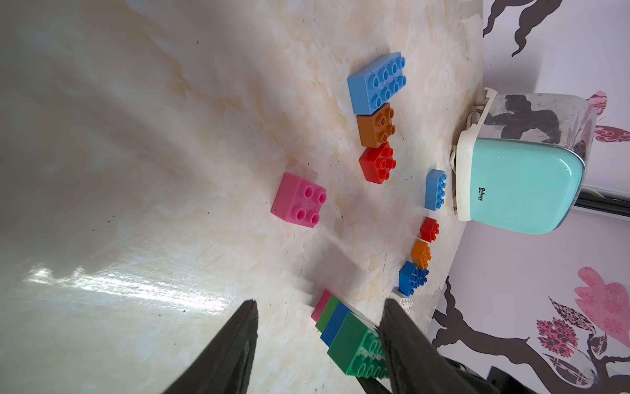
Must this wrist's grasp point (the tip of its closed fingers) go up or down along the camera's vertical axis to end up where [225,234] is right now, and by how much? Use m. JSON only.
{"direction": "up", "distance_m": 0.023}

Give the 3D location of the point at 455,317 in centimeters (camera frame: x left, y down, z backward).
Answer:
(-44.5, 38.6, -70.8)

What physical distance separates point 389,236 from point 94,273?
30.7cm

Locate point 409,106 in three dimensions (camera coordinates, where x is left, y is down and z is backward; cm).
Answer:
(-11.8, -9.8, -28.1)

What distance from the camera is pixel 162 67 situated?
10.2 cm

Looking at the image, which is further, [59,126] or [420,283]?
[420,283]

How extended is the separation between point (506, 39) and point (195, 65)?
2.123 feet

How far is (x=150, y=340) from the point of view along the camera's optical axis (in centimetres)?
12.4

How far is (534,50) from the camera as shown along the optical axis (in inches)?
18.45

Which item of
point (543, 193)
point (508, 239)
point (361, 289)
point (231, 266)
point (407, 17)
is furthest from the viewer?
point (508, 239)

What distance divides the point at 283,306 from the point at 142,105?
0.560 ft

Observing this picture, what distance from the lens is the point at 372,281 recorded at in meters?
0.32

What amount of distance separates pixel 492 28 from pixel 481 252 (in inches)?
24.15

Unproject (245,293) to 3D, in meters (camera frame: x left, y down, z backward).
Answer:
(0.053, 0.072, -0.163)

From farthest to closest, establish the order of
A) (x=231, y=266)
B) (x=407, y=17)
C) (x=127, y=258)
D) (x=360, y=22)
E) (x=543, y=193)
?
(x=543, y=193)
(x=407, y=17)
(x=360, y=22)
(x=231, y=266)
(x=127, y=258)

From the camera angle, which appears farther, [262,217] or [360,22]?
[360,22]

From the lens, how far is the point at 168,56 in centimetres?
10.3

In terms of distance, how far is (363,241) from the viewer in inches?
10.70

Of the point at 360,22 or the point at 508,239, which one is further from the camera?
the point at 508,239

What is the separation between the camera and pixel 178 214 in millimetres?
120

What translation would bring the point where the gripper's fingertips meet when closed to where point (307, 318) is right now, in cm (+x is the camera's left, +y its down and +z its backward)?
(1.0, 7.4, -13.0)

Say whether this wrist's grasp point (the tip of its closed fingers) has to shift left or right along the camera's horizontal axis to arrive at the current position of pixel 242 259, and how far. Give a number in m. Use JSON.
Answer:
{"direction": "left", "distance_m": 0.052}

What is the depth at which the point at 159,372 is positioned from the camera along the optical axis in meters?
0.13

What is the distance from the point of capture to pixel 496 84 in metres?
0.55

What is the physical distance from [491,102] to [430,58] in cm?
26.1

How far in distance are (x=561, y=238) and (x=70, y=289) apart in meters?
1.02

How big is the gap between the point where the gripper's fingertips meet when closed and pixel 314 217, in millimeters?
79
